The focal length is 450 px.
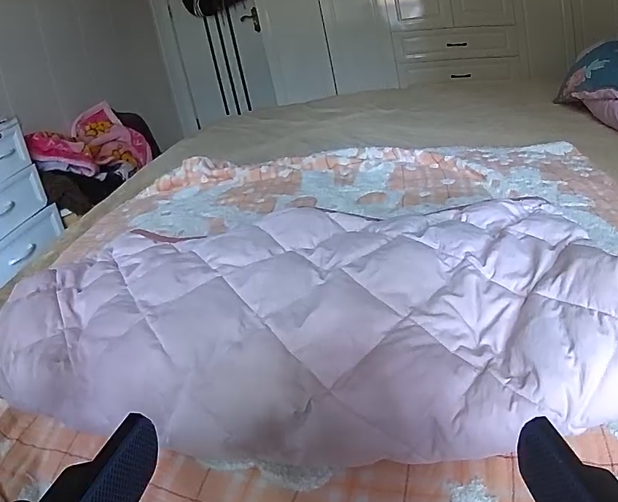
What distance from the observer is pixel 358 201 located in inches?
28.70

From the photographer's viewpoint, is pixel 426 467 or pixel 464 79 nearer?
pixel 426 467

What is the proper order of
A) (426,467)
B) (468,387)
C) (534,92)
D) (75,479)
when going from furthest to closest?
(534,92) → (426,467) → (468,387) → (75,479)

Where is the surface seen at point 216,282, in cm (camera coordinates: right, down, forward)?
(-7.4, 2.4, 35.0)

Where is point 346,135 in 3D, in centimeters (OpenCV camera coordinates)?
(10.0, -32.1, 120.6)

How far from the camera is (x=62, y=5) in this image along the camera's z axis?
2.17 meters

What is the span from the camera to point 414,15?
97.59 inches

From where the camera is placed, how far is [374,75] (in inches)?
106.86

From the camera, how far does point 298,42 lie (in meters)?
2.69

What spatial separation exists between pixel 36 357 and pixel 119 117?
2481 millimetres

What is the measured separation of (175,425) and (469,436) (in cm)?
18.8

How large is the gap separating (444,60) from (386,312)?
2726 millimetres

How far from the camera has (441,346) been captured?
0.878ft

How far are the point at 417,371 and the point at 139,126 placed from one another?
260.7 cm

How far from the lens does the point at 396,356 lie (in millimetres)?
266

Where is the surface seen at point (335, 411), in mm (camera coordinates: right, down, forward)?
(15, 95, 253)

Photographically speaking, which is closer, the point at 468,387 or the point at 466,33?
the point at 468,387

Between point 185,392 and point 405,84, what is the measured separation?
9.142 feet

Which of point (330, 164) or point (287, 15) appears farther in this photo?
point (287, 15)

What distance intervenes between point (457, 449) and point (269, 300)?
0.17 meters

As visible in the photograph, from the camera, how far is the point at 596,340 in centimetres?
22.1

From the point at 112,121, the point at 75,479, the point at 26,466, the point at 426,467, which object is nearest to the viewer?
the point at 75,479

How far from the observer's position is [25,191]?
1.57 meters
